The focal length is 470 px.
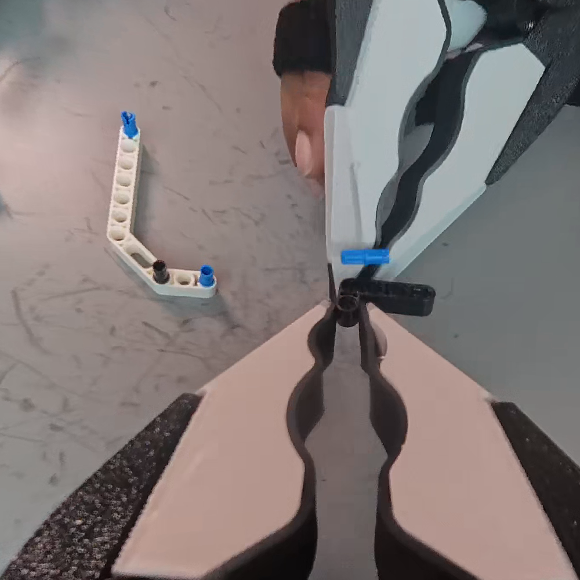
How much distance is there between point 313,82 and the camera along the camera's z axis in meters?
0.170

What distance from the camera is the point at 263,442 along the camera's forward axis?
0.273 ft

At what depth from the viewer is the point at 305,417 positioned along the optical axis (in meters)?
0.101

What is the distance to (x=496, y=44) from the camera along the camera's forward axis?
15.3 cm

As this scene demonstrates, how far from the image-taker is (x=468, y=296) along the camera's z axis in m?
0.212
